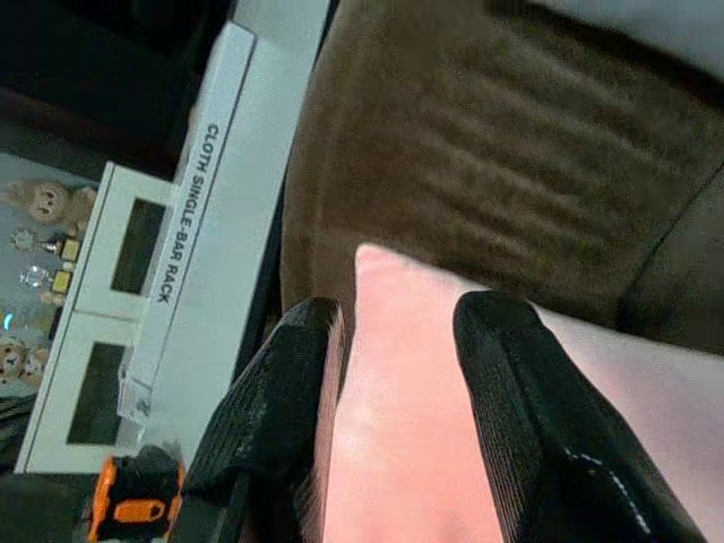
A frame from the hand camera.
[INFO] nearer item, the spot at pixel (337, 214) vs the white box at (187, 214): The spot at pixel (337, 214)
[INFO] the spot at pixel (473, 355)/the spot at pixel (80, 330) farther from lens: The spot at pixel (80, 330)
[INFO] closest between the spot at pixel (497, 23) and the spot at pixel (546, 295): The spot at pixel (497, 23)
